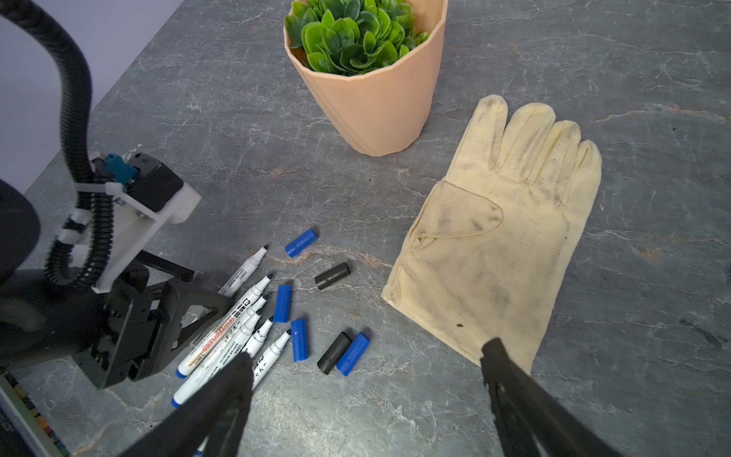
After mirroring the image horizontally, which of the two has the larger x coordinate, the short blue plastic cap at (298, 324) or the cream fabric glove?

The short blue plastic cap.

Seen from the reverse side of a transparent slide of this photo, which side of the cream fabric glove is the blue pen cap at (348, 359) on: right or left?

Right.

